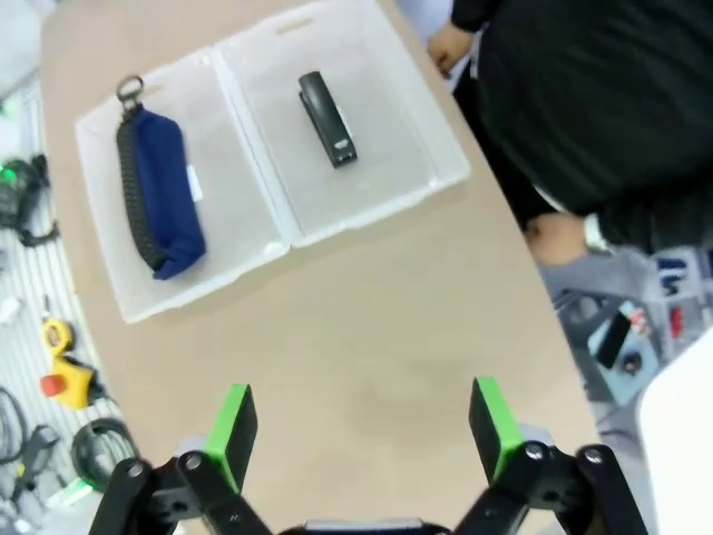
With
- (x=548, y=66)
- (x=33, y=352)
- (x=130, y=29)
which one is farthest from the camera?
(x=33, y=352)

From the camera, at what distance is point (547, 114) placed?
43.2 centimetres

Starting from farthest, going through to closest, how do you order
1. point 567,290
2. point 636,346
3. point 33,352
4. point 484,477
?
point 567,290
point 636,346
point 33,352
point 484,477

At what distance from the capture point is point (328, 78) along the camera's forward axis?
0.503 meters

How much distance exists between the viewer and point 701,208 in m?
0.328

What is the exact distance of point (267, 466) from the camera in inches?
18.63

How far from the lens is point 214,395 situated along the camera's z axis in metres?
0.479

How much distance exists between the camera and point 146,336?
19.01 inches

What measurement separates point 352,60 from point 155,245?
35.3 centimetres

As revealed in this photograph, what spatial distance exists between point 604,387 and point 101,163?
1265mm

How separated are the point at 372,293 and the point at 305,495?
0.911ft

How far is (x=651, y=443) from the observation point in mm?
485

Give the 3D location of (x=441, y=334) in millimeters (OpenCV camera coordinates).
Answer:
(104, 72, 487)

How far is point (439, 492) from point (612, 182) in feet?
1.487

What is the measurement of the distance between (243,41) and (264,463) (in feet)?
1.771

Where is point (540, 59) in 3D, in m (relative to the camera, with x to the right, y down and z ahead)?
(0.216, -0.254, 0.394)

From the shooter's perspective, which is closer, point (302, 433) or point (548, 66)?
point (548, 66)

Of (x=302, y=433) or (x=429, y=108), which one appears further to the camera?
(x=302, y=433)

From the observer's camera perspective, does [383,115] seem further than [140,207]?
Yes

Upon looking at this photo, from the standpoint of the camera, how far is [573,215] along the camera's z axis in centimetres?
53.0

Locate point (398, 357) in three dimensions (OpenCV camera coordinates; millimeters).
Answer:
(50, 99, 485)

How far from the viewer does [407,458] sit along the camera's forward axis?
1.562 feet

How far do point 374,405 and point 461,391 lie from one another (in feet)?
0.361
